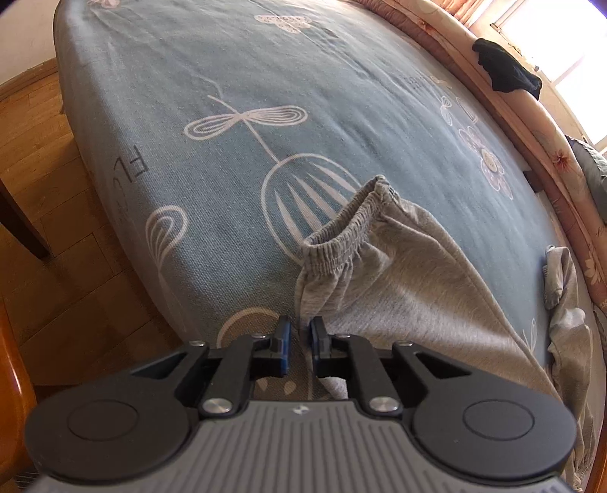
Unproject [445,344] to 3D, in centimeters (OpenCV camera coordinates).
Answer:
(11.6, 7.0, 19.7)

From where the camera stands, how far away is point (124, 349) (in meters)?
0.492

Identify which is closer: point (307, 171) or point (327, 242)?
point (327, 242)

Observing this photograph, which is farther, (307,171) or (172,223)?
(307,171)

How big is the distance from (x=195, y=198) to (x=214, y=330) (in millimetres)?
87

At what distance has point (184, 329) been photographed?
17.2 centimetres

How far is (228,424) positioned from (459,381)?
0.199 feet

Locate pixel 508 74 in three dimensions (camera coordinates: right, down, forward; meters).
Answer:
(0.641, -0.561, 0.553)

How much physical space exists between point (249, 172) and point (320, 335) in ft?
0.451

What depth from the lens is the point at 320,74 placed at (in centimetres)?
30.1

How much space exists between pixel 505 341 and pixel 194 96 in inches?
15.10

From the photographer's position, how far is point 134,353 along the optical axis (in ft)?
1.639

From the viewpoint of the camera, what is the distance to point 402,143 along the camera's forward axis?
0.304 m

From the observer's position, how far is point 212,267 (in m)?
0.164

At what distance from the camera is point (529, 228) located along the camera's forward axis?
43.0 cm

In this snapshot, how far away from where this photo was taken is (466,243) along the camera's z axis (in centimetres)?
28.2

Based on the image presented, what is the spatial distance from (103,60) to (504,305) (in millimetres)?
532

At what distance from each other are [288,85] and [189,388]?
11.66 inches

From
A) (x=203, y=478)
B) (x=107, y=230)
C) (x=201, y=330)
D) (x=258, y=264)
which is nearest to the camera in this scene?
(x=203, y=478)

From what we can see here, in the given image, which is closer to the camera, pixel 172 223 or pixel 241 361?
pixel 241 361

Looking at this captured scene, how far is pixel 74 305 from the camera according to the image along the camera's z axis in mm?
469

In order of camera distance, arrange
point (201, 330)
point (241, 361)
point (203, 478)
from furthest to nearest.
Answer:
point (201, 330) → point (241, 361) → point (203, 478)

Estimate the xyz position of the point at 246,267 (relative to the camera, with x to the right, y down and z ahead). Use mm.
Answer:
(-34, 7, 173)
